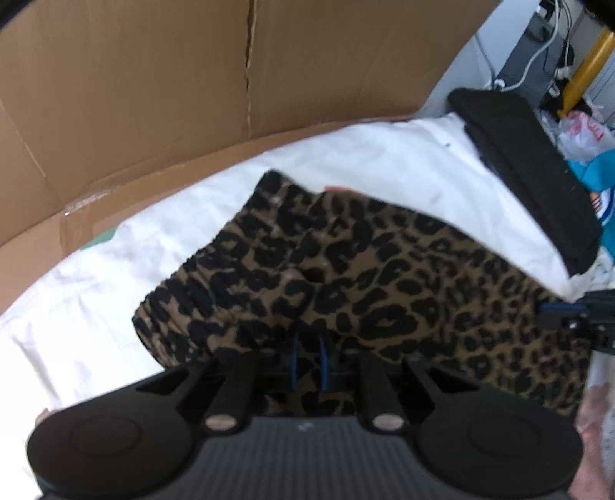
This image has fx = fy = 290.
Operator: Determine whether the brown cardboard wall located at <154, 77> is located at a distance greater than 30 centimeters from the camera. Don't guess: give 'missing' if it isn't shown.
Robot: No
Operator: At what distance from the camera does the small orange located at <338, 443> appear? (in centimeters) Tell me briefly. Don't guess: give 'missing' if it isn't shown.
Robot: missing
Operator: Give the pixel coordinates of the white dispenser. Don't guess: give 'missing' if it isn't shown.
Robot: missing
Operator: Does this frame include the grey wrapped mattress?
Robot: No
